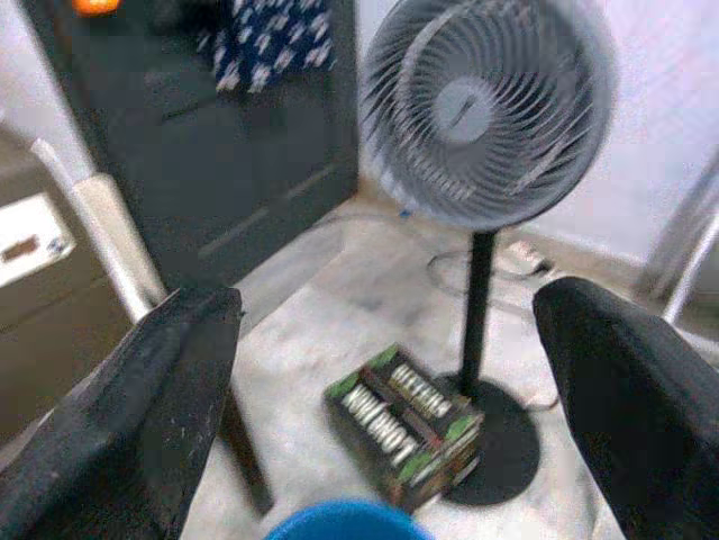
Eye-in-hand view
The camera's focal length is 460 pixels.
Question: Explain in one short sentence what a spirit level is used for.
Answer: A spirit level is used to check whether a surface is perfectly horizontal or vertical.

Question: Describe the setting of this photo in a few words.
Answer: Indoors, a room with a pale floor

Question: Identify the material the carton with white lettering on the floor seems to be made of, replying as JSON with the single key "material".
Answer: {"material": "cardboard"}

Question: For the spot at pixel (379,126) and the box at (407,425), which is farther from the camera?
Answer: The box at (407,425)

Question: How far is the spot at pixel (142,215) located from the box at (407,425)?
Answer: Roughly 67.0 centimeters

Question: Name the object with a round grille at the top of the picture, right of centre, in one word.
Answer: Fan

